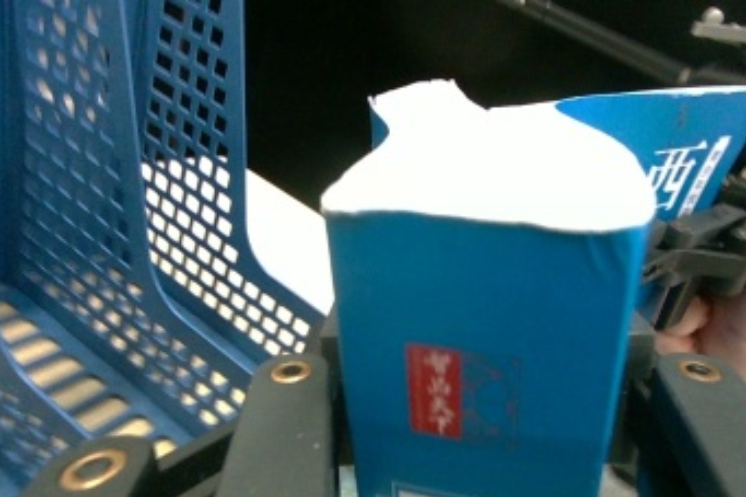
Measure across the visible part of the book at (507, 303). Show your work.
Actual span ≈ 4.0 cm
Opposite edges: (335, 303), (635, 303)
Span in the image = 635 − 335 = 300 px
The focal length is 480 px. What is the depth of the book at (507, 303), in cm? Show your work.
Distance = focal length × actual span / span in the image = 480 × 4.0 / 300 = 6.4 cm
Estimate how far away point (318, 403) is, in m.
0.070
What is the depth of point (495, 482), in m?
0.075
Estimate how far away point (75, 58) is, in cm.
26.5
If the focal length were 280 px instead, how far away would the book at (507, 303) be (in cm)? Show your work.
Distance = focal length × actual span / span in the image = 280 × 4.0 / 300 = 3.7 cm
